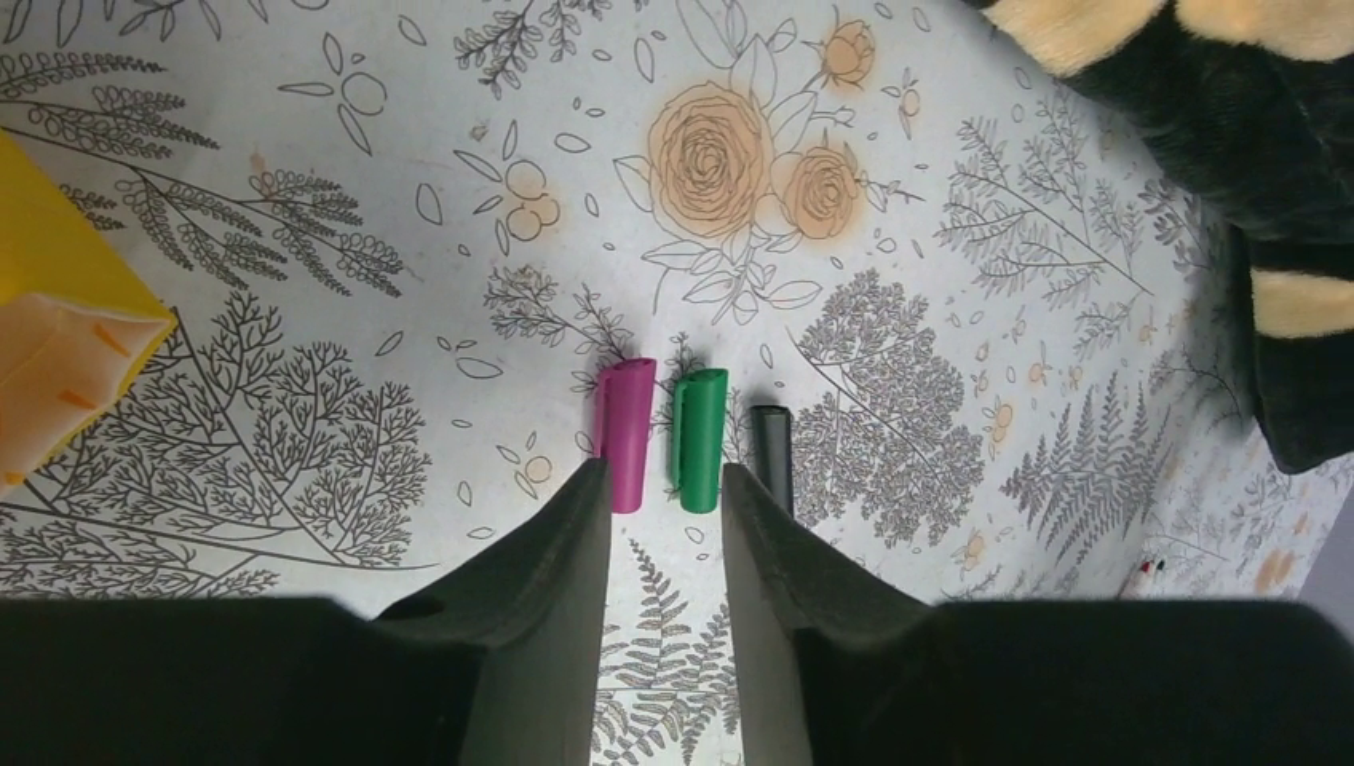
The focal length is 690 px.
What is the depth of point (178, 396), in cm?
13.3
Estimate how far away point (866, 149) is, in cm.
20.8
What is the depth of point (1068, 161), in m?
0.262
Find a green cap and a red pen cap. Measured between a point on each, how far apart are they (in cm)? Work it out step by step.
Green cap: pixel (703, 390), depth ≈ 18.7 cm
Red pen cap: pixel (628, 379), depth ≈ 17.3 cm
Difference across the image ≈ 2.0 cm
Depth difference = 18.7 − 17.3 = 1.4 cm
Total distance = √(difference across the image² + depth difference²) = √(2.0² + 1.4²) = 2.4 cm
